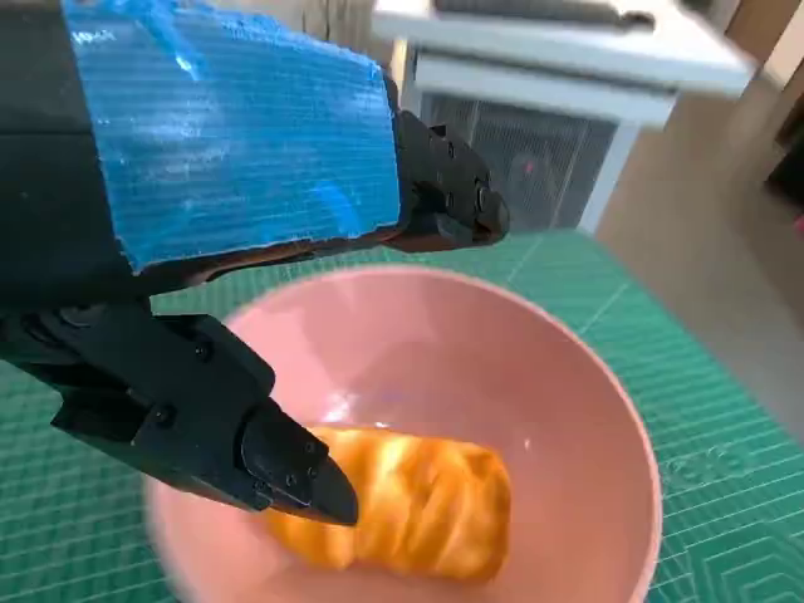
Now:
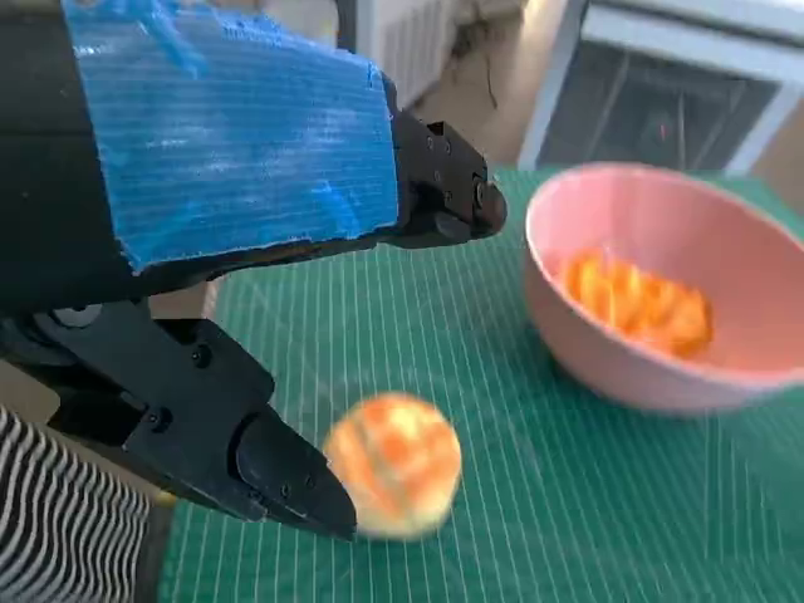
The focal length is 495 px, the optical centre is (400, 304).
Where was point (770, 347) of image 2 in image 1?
[592, 521]
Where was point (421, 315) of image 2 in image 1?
[122, 517]
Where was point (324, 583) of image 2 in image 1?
out of view
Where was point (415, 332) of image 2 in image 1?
[103, 551]
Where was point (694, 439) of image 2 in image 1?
out of view
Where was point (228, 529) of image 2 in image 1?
out of view
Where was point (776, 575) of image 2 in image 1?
out of view
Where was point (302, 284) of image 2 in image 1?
out of view
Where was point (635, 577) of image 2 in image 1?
out of view
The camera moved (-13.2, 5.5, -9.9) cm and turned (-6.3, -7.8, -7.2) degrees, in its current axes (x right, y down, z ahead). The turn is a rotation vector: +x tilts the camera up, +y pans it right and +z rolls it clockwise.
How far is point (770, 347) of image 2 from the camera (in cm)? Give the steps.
Match in image 1: (592, 521)
Lens distortion: small
With the camera's turn undone = (592, 521) rotated by (6.3, 7.8, 7.2) degrees = (637, 496)
Shift in y = 496 − 347 = 149 px
Pixels from centre = 496 − 304 = 192 px
Depth = (focal length × move down − pixels from centre × move ahead) ÷ shift = (495 × 5.5 − 192 × (-9.9)) ÷ 149 = (2722.5 − (-1900.8)) ÷ 149 = 4623.3 ÷ 149 = 31.0 cm
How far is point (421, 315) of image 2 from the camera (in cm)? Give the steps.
Match in image 1: (122, 517)
Lens distortion: small
With the camera's turn undone = (122, 517) rotated by (6.3, 7.8, 7.2) degrees = (194, 416)
Shift in x = 194 − 421 = -227 px
Pixels from centre = 194 − 400 = -206 px
Depth = (focal length × move right − pixels from centre × move ahead) ÷ shift = (495 × (-13.2) − (-206) × (-9.9)) ÷ (-227) = (-6534 − 2039.4) ÷ (-227) = -8573.4 ÷ (-227) = 37.8 cm
